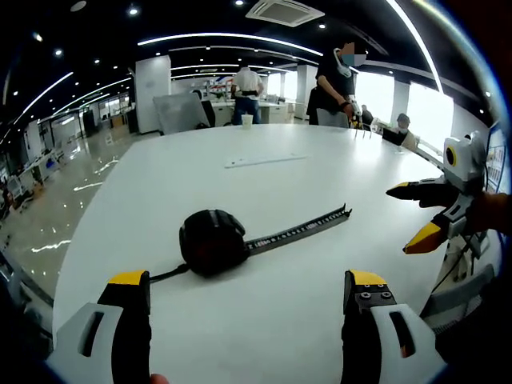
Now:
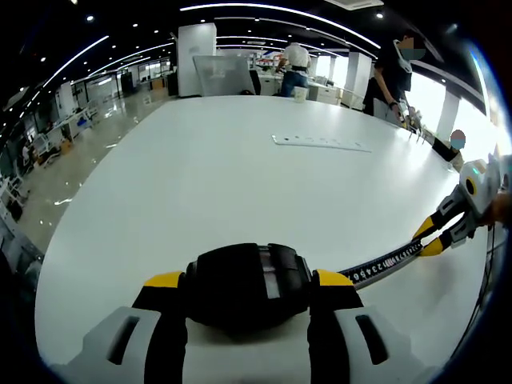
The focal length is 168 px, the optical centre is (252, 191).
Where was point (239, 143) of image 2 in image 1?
[198, 172]
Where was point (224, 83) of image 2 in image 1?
[181, 118]
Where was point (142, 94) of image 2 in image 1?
[103, 132]
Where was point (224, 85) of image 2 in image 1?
[181, 119]
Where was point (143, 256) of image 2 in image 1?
[145, 250]
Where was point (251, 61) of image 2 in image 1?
[205, 89]
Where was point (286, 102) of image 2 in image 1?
[235, 130]
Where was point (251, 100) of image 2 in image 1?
[205, 133]
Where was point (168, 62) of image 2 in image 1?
[126, 98]
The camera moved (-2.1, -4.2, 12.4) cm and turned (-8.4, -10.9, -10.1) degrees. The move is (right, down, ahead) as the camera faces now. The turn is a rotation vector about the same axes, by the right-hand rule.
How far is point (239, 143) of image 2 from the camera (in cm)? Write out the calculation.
Match in image 1: (198, 172)
Lens distortion: small
Without the rotation = (198, 172) rotated by (8.4, 10.9, 10.1) degrees = (237, 141)
Disparity in x = 237 - 239 = -2 px, too small to triangulate
Depth by eye ≈ 36.6 cm
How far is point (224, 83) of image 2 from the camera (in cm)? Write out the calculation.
Match in image 1: (181, 118)
Lens distortion: too large to triangulate
Depth by eye ≈ 92.0 cm
